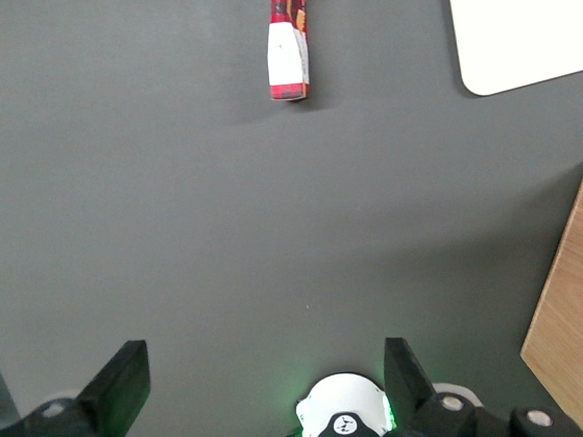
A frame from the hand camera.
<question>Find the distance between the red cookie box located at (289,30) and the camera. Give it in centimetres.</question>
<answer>Estimated at 49.9 cm.</answer>
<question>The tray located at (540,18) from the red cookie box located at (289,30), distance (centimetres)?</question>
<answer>About 35.3 cm.</answer>
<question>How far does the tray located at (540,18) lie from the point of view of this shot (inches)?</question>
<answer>About 21.6 in from the camera.</answer>
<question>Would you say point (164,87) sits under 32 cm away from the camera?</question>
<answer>no</answer>
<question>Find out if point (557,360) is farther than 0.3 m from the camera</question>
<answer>yes</answer>
